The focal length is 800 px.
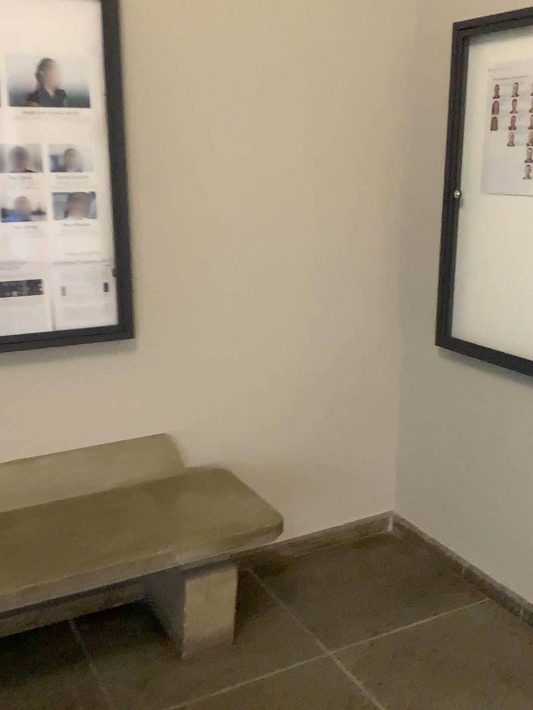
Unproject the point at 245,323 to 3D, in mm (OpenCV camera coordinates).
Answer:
(-76, -117, 2920)

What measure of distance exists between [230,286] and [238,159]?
17.5 inches

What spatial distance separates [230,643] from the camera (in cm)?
261

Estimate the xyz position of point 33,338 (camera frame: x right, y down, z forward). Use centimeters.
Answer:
(-75, -5, 256)

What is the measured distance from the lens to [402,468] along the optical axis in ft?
11.1

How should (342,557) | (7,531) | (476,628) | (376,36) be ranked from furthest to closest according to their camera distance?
(342,557) > (376,36) > (476,628) > (7,531)

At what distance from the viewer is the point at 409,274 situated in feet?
10.3

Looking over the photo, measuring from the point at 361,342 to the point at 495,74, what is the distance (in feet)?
3.63

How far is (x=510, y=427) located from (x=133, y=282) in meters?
1.38

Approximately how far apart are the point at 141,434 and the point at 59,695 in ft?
2.85

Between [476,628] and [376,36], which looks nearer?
[476,628]

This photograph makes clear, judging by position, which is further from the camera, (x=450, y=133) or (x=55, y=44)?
(x=450, y=133)

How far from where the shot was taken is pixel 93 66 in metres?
2.46

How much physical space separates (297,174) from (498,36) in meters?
0.81

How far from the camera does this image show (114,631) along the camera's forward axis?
8.84 ft

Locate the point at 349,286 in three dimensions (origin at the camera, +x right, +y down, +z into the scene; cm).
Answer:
(32, -27, 308)

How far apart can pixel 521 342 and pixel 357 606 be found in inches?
42.8

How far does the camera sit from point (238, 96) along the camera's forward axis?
271 cm

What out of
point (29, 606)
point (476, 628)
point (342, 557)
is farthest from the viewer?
point (342, 557)

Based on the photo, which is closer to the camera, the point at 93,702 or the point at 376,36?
the point at 93,702

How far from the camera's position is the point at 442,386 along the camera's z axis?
3058mm

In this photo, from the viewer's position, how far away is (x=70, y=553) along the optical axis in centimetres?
230

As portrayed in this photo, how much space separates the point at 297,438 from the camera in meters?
3.14
